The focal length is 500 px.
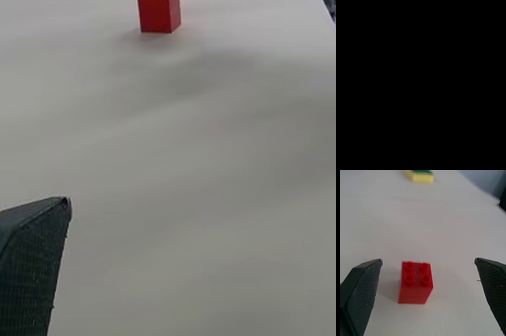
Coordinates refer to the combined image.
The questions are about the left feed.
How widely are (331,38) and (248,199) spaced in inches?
9.17

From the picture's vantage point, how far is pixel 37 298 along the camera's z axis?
0.270ft

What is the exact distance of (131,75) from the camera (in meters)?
0.397

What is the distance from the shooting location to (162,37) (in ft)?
1.537

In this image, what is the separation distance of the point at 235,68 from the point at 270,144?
0.118m

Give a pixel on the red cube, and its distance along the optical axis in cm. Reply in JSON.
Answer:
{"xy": [160, 6], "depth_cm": 46.8}

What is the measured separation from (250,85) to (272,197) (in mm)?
136

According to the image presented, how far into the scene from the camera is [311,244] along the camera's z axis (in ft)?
0.678

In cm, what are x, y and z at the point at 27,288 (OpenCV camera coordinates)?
(-2.2, 1.9, 7.8)

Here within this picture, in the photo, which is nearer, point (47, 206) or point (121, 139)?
point (47, 206)

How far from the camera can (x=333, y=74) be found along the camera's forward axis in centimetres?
35.5

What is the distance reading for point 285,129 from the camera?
11.69 inches

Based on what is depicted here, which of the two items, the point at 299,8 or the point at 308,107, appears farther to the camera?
the point at 299,8

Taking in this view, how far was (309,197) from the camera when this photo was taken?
236mm

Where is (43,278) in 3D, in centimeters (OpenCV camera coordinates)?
(-2.1, 1.9, 8.7)

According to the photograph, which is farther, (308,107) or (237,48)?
(237,48)

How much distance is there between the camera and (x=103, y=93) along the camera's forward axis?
1.224 ft
